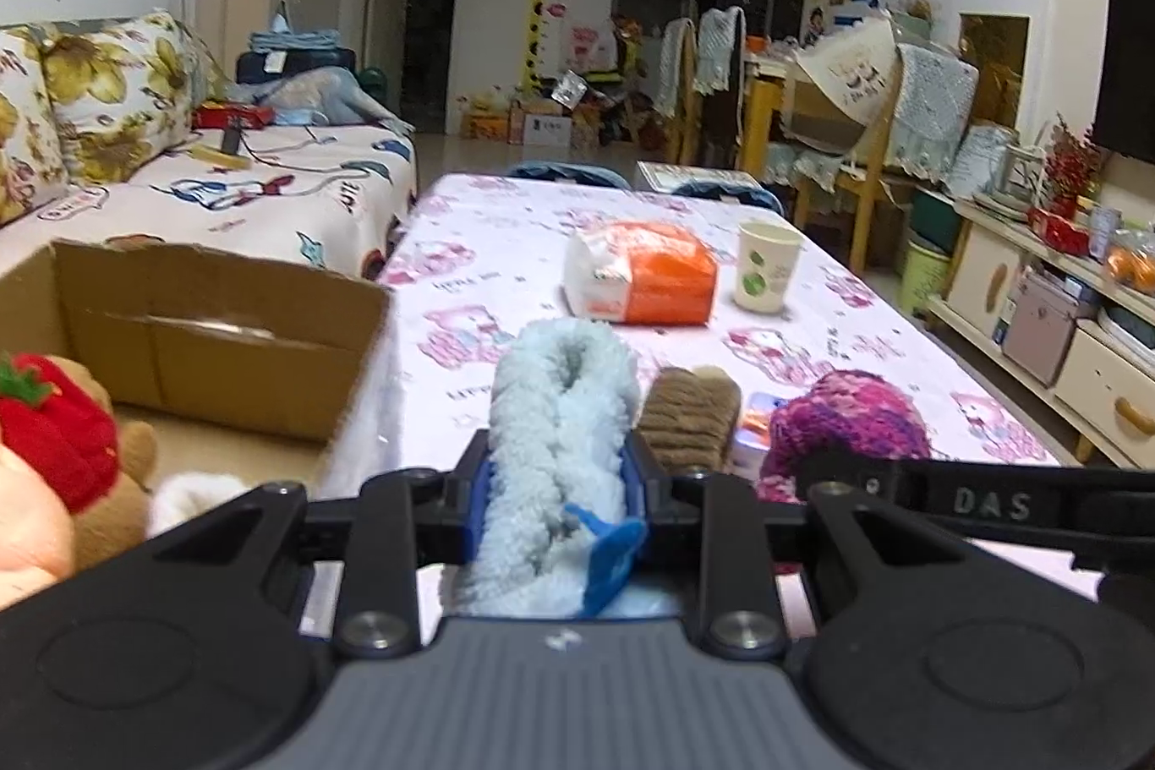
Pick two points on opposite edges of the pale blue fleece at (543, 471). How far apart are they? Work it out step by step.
Real span ~ 2.5 cm
Opposite edges: (492, 460), (623, 490)
Apparent span = sqrt((623 - 492)**2 + (490 - 460)**2) = 134 px
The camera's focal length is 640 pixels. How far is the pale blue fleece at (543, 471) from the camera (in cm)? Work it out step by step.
Distance from the camera = focal length * real span / apparent span = 640 * 2.5 / 134 = 11.9 cm
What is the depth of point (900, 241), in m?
1.855
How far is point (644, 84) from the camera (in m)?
3.650
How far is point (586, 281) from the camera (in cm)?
45.2
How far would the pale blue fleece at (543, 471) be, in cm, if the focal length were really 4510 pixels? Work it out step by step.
Distance from the camera = focal length * real span / apparent span = 4510 * 2.5 / 134 = 84.1 cm
